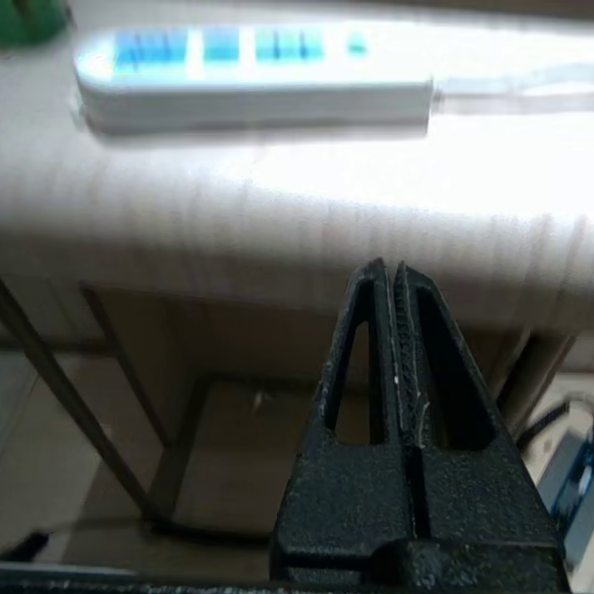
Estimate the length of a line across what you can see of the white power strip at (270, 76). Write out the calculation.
Physical span ≈ 16.4 cm
Endpoints: (78, 81), (429, 72)
Apparent span = sqrt((429 - 78)^2 + (81 - 72)^2) = 351 px
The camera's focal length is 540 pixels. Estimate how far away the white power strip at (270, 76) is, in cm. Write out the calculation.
Distance = focal length * physical span / apparent span = 540 * 16.4 / 351 = 25.2 cm
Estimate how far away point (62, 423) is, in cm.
92.2
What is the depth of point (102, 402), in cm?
94.8
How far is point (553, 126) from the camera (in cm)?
29.0
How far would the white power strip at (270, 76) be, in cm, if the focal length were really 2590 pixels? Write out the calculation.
Distance = focal length * physical span / apparent span = 2590 * 16.4 / 351 = 121.0 cm
